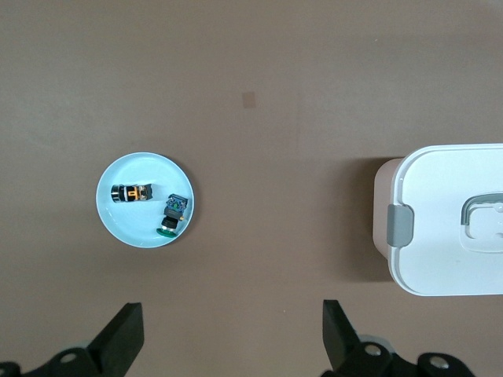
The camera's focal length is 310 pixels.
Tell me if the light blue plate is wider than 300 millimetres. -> No
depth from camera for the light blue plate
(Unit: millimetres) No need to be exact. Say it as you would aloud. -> Five hundred ninety-nine millimetres
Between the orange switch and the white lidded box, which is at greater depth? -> The orange switch
